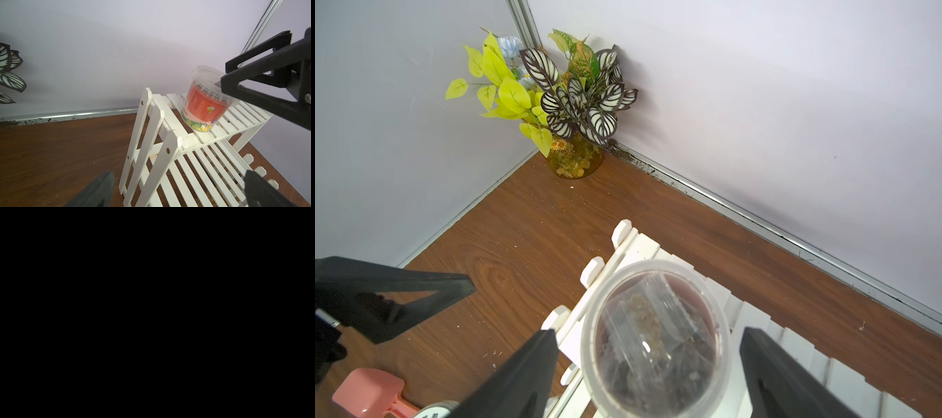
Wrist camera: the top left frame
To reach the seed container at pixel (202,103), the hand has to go right.
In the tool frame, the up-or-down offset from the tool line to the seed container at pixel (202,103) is 0.015 meters up.
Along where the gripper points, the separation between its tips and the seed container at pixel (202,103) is 0.070 meters.
